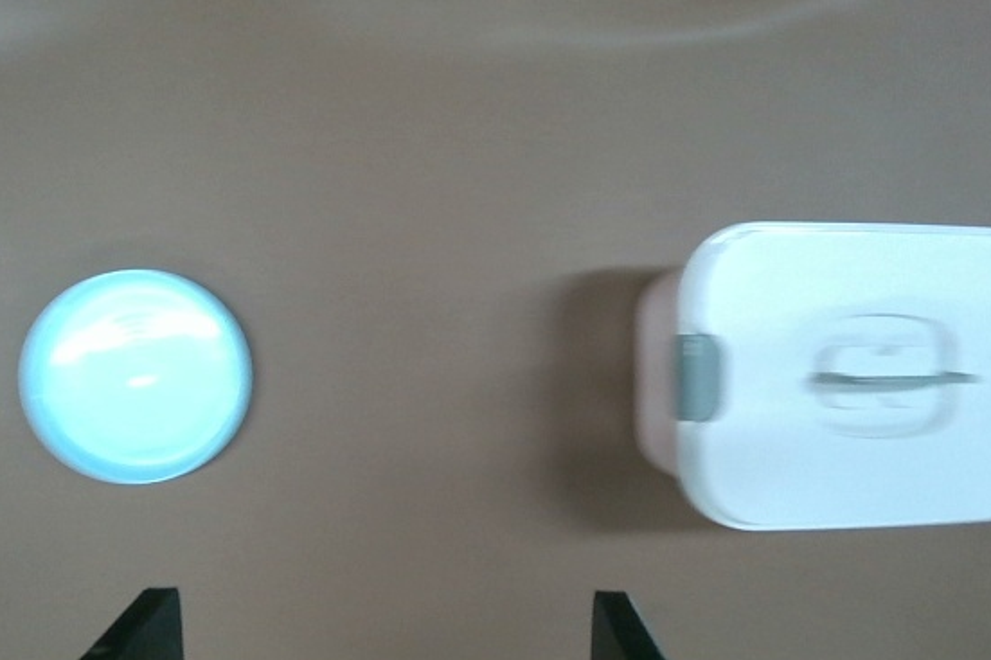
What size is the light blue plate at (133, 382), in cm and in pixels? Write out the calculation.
Actual size: about 19.5 cm
Opposite edges: (18, 376), (250, 376)
Apparent size = 250 - 18 = 232 px
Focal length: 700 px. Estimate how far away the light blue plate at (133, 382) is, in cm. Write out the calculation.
Depth = focal length * actual size / apparent size = 700 * 19.5 / 232 = 58.8 cm
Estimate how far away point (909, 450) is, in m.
0.55
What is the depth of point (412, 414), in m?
0.65
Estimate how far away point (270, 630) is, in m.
0.64
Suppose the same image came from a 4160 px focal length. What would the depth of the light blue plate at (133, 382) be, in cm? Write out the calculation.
Depth = focal length * actual size / apparent size = 4160 * 19.5 / 232 = 349.7 cm
